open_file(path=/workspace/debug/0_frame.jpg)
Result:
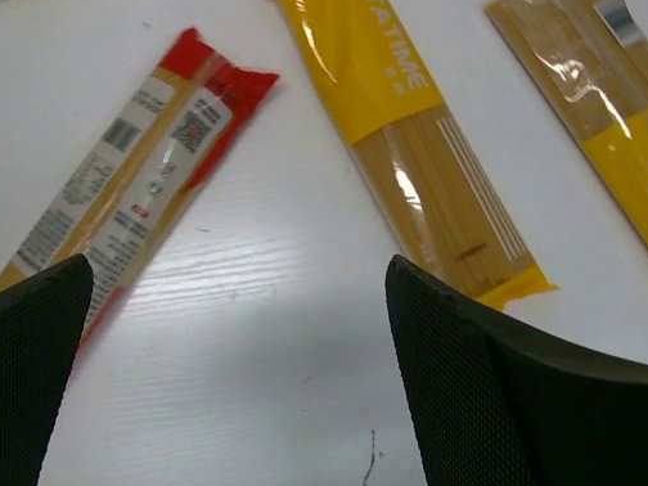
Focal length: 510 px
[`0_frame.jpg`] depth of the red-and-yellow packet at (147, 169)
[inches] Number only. 13.2
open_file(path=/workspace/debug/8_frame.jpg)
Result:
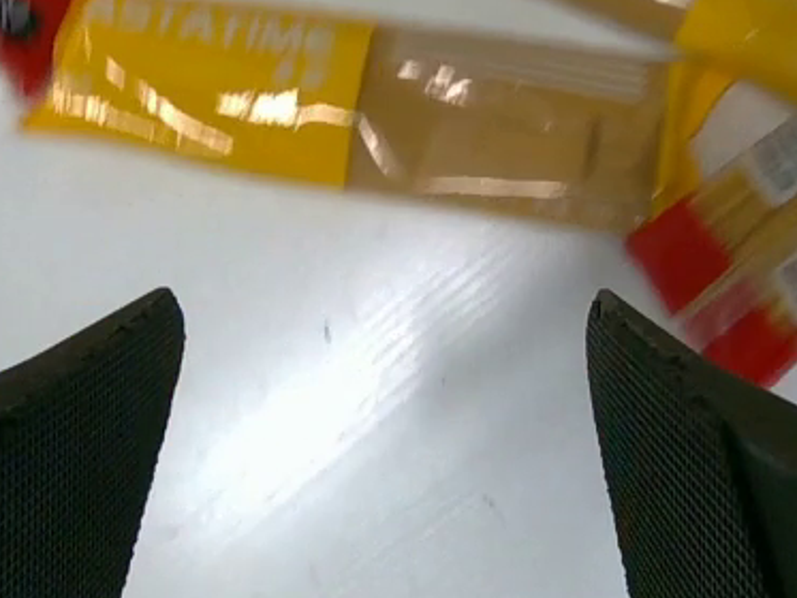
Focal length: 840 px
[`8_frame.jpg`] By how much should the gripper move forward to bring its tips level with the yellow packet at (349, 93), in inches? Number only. 7.2
